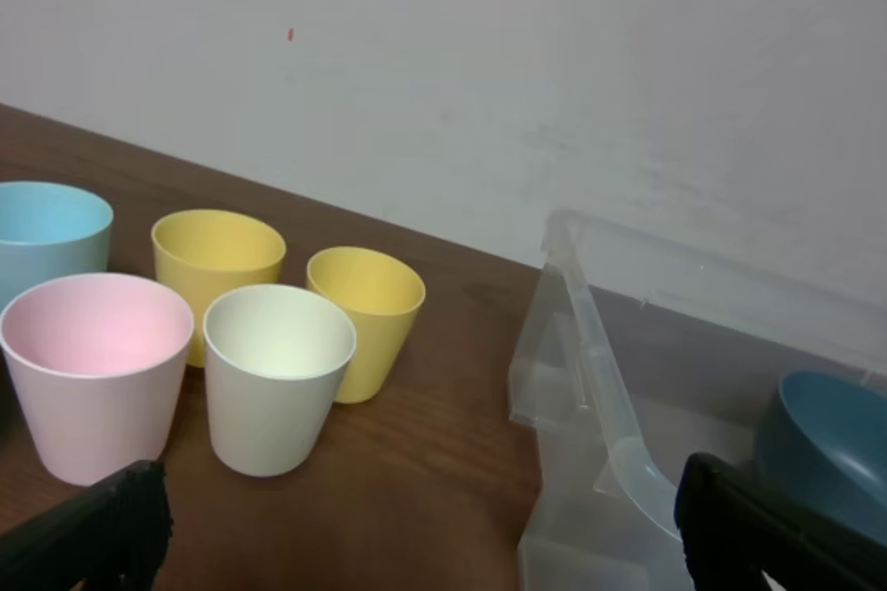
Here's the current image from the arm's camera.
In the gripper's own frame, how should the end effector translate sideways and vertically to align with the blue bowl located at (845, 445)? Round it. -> Right 12 inches and down 7 inches.
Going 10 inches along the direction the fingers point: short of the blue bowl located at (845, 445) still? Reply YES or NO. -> NO.
